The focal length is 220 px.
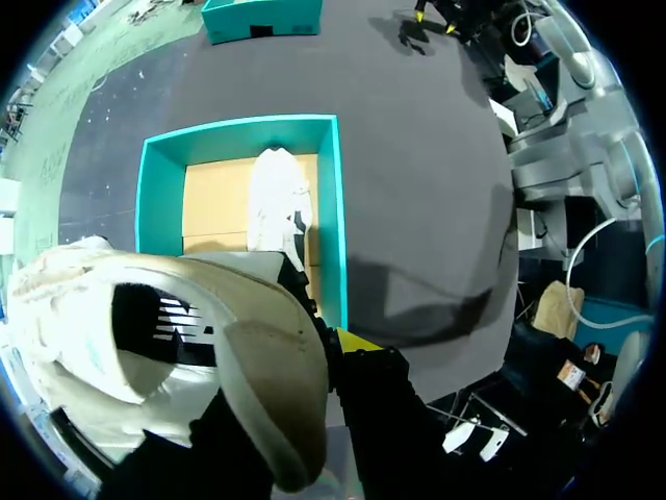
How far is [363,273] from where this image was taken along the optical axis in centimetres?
42.6

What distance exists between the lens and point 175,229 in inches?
13.31

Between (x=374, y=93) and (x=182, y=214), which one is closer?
(x=182, y=214)

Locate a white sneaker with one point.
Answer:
(136,314)

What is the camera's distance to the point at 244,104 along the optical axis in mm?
376

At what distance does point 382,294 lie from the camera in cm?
43.4

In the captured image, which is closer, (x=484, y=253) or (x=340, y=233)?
(x=340, y=233)

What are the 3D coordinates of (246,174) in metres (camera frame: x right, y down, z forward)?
(-0.149, -0.141, 0.381)

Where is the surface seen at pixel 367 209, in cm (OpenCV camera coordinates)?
(8.4, -7.7, 42.3)

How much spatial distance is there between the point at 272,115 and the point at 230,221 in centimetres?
23.5

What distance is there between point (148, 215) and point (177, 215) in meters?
0.09

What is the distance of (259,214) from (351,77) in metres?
0.41

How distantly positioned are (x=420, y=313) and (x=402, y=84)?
571 mm

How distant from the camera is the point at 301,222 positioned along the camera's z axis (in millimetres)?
336

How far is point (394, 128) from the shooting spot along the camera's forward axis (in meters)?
0.43

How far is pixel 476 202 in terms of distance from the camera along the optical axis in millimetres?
467

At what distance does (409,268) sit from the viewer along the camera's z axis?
441 millimetres

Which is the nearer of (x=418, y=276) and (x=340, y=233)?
(x=340, y=233)
